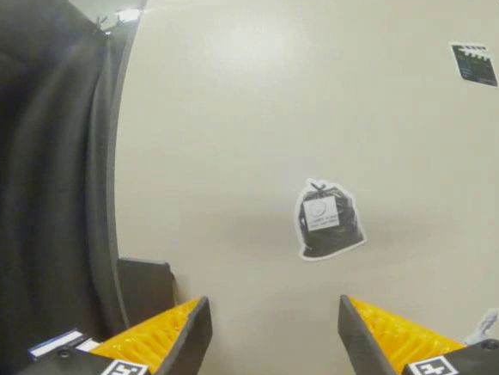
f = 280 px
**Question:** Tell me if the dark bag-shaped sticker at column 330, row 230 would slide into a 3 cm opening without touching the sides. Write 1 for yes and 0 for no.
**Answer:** 0

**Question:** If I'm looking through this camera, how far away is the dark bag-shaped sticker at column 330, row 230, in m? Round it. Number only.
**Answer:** 0.20

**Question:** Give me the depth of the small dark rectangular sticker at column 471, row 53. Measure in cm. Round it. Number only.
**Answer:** 20

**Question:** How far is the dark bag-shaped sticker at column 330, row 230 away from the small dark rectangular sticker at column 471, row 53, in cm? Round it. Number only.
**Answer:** 24

